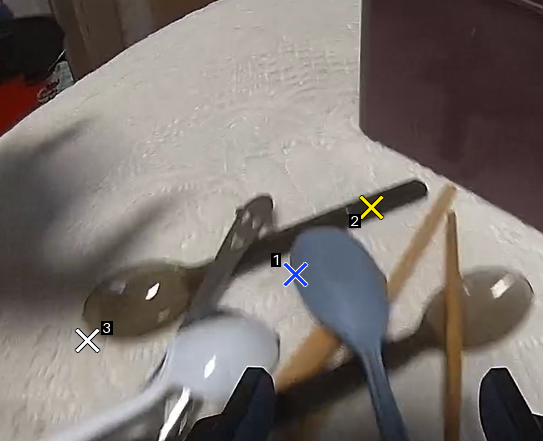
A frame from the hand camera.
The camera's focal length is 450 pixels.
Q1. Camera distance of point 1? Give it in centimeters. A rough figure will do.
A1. 17

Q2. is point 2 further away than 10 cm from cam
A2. Yes.

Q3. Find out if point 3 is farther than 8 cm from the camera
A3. Yes.

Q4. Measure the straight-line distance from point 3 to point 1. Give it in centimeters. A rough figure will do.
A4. 10

